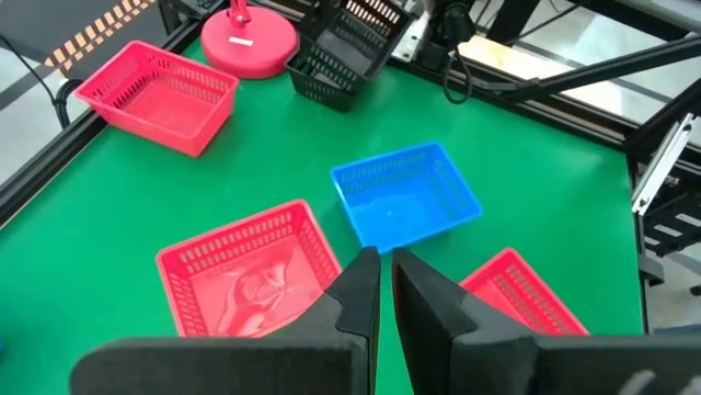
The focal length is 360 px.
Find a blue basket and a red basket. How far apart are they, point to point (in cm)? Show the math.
Blue basket: at (408, 198), depth: about 46.7 cm
Red basket: at (157, 93), depth: about 48.2 cm
Difference across the image: about 36.9 cm
Depth difference = 48.2 - 46.7 = 1.5 cm
Distance = sqrt(difference across the image^2 + depth difference^2) = sqrt(36.9^2 + 1.5^2) = 36.9 cm
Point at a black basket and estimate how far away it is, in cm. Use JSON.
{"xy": [352, 31], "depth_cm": 56.8}
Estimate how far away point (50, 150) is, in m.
0.41
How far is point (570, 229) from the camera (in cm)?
48.5
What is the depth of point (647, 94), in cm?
212.0
